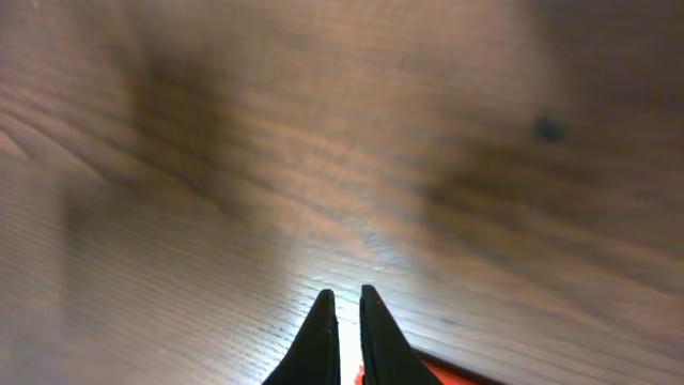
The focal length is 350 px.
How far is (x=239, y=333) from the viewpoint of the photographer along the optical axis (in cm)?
18.0

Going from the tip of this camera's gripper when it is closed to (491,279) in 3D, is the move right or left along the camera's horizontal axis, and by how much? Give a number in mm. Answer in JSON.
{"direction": "right", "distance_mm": 66}

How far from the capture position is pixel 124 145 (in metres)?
0.21

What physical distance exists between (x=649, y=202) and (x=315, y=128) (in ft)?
0.48

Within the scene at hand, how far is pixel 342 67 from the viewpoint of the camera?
0.583 feet

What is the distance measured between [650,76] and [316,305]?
163 millimetres

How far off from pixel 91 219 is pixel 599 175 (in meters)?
0.27

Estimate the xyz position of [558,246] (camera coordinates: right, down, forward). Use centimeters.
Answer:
(9.2, 2.3, 14.4)

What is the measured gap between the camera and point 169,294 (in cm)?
19.3

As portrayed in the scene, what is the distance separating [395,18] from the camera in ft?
0.56

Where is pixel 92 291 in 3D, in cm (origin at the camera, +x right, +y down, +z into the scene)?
(-14.9, 6.1, 20.8)

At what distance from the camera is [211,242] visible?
18.9 cm

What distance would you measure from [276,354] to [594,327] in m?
0.14

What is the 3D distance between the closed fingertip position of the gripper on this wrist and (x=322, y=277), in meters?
0.08

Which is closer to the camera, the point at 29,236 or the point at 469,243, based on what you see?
the point at 469,243

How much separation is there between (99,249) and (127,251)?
0.85 inches

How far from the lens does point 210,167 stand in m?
0.19

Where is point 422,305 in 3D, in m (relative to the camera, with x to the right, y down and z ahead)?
(0.038, 0.052, 0.157)

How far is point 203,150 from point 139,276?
0.271ft

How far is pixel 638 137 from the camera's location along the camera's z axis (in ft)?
0.46

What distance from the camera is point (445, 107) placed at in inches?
6.39

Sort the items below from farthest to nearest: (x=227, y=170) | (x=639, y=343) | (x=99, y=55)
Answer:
1. (x=99, y=55)
2. (x=227, y=170)
3. (x=639, y=343)

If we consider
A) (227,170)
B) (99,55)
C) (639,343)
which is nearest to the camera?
(639,343)

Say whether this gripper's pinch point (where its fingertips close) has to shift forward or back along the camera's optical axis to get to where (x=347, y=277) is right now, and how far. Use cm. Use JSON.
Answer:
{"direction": "forward", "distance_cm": 7.2}

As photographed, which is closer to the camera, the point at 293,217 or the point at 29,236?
the point at 293,217

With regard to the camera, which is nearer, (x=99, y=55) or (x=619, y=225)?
(x=619, y=225)

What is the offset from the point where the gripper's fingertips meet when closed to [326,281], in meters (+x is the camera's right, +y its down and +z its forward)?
(-0.006, 0.009, 0.075)
